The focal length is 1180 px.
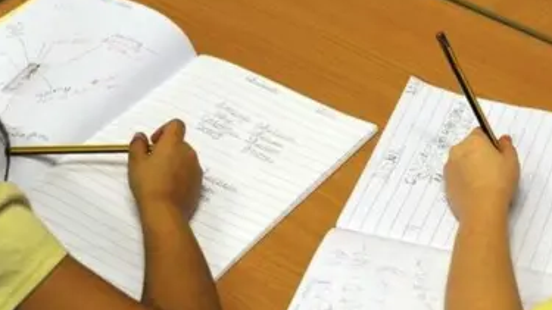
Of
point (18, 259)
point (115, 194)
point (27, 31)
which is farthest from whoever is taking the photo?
point (27, 31)

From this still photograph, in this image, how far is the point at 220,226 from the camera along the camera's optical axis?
97 centimetres

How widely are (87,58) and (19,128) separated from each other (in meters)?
0.11

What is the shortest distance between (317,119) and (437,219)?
0.16 m

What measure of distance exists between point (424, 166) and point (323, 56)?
0.19 metres

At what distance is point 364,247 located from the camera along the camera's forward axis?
93 cm

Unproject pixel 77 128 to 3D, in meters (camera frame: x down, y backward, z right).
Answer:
(-0.02, -1.08, -0.18)

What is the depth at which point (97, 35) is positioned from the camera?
1181 mm

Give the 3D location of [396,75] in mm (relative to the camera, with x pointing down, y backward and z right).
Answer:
(-76, -1115, 115)

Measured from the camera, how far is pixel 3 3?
1243mm

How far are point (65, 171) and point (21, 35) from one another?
0.22m

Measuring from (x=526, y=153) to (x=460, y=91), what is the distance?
0.11 meters

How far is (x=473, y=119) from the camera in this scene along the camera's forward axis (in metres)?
1.06

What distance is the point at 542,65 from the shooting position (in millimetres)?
1117

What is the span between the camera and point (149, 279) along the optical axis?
910mm

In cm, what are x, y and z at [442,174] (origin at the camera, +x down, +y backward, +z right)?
(2, -100, 14)

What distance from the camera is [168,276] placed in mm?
894

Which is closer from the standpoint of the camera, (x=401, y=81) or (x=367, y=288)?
(x=367, y=288)

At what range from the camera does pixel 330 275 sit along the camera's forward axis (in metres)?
0.91

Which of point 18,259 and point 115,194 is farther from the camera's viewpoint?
point 115,194

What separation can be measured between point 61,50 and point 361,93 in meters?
0.30

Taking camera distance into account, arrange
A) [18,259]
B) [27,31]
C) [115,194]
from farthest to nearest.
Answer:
1. [27,31]
2. [115,194]
3. [18,259]

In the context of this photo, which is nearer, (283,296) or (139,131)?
(283,296)
